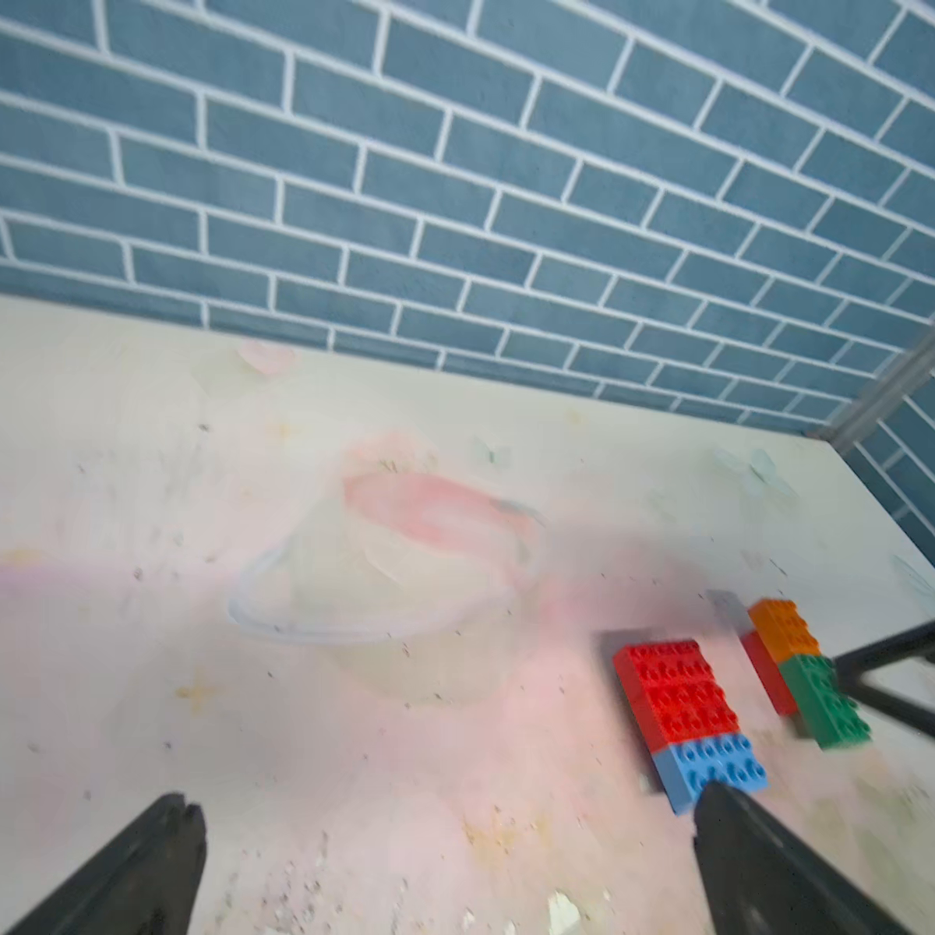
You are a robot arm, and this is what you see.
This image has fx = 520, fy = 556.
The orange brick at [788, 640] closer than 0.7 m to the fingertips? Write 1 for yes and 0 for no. 1
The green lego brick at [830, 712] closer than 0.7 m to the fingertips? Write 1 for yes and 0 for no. 1
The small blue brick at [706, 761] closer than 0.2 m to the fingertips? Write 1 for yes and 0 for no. 0
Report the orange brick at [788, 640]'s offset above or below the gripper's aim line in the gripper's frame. down: 0.188 m
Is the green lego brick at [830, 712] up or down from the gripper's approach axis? down
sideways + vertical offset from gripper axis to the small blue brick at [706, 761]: right: 0.159 m; down: 0.192 m
